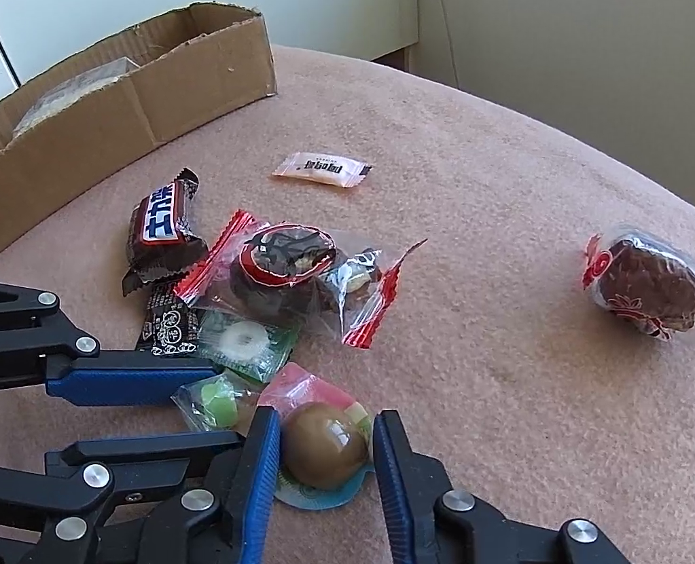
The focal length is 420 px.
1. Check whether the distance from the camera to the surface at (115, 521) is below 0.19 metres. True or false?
true
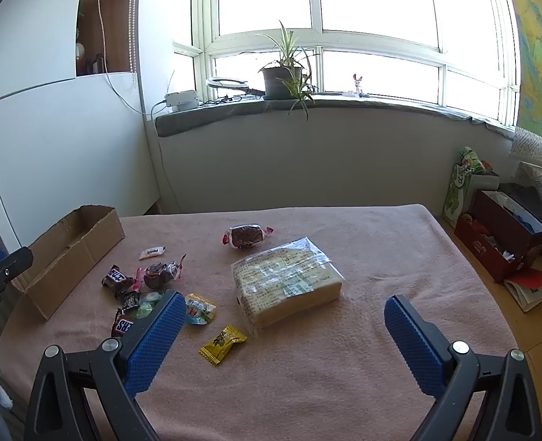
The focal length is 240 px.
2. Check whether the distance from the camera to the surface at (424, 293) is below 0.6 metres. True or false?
true
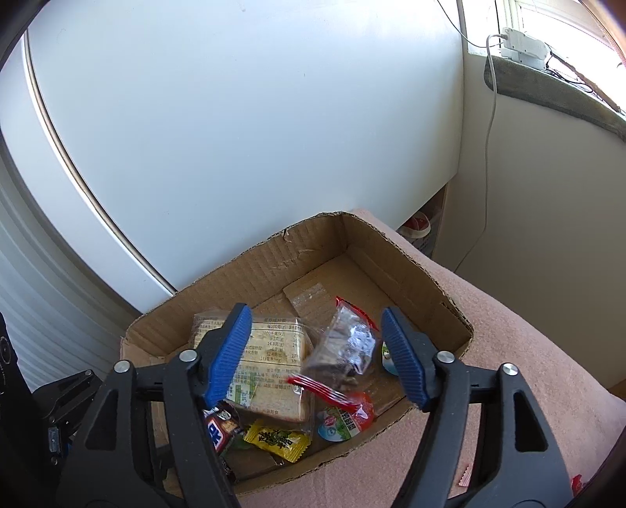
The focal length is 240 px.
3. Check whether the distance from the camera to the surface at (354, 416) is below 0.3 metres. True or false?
true
